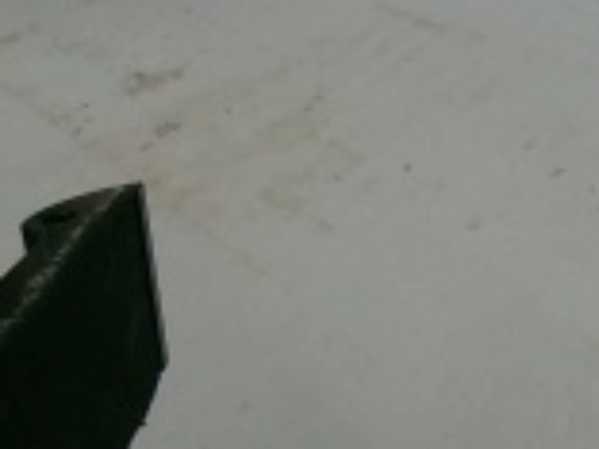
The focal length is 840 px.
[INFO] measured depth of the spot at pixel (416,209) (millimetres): 239
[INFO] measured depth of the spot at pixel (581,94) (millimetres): 265
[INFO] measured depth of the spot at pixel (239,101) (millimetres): 290
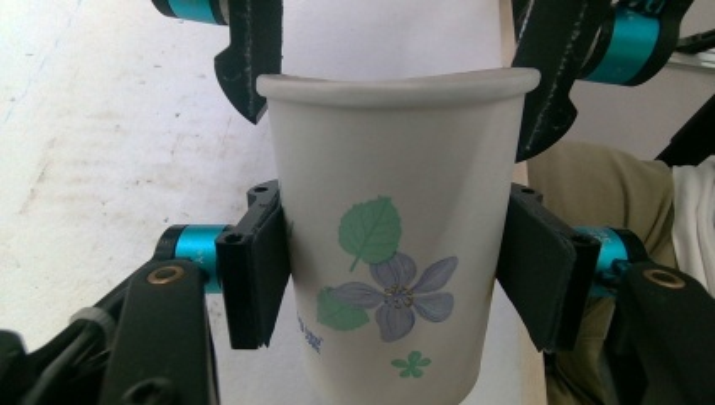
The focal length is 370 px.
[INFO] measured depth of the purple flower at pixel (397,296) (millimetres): 68
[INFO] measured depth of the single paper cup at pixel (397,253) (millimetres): 64
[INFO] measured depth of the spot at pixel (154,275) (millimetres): 64
